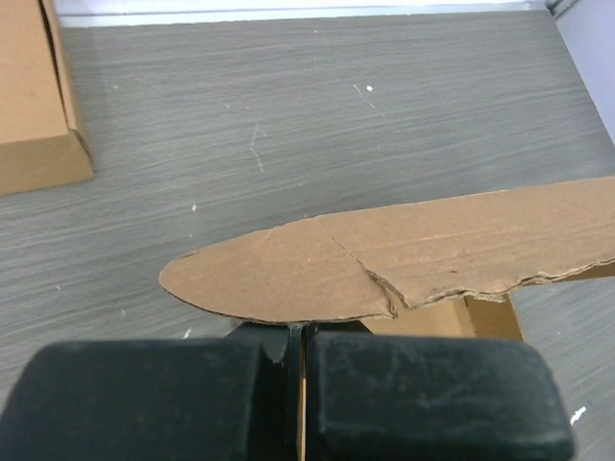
Give the depth of point [599, 376] relative to the camera. Answer: 45.5 cm
Measure how far point [110, 310] and point [128, 71] are from each other. Answer: 23.6 cm
Calculate the distance from point [291, 247] to point [452, 124]. Answer: 44.8 cm
How far are point [599, 376] and point [92, 213] from each other? Answer: 59.3 cm
Does point [452, 124] lie farther from the camera than point [92, 213]? Reply YES or NO. Answer: YES
